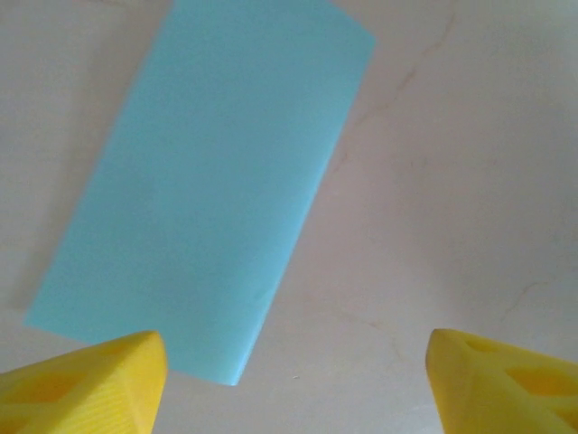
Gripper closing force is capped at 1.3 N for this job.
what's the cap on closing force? The closing force is capped at 1.3 N.
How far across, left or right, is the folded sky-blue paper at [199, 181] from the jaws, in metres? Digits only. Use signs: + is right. -0.046
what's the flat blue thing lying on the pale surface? A sheet of paper
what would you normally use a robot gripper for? It's used to grasp and hold objects so they can be moved.
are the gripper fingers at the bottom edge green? No, the gripper fingers are yellow.
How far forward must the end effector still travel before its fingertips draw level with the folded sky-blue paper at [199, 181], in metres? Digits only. 0.091
